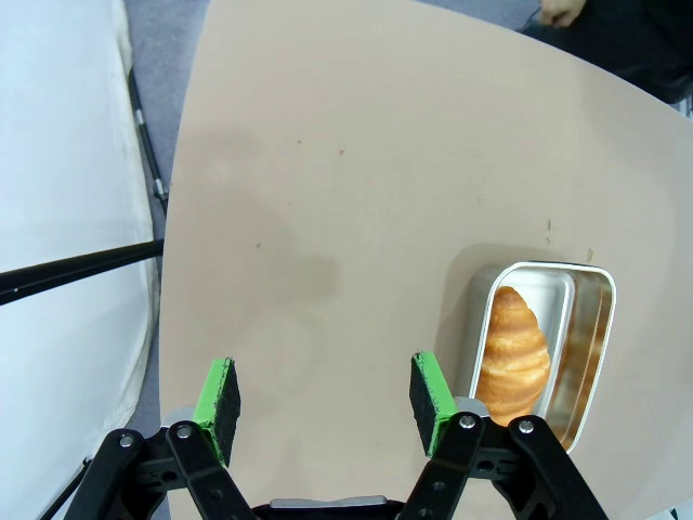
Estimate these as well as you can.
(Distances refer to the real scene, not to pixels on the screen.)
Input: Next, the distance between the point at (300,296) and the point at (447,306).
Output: 12.2 centimeters
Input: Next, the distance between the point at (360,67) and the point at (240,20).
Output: 11.0 centimeters
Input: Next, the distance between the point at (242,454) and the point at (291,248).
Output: 19.7 centimeters
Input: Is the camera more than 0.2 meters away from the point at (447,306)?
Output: yes
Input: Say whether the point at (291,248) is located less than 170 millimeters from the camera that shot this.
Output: no
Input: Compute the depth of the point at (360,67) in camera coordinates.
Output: 28.9 centimeters
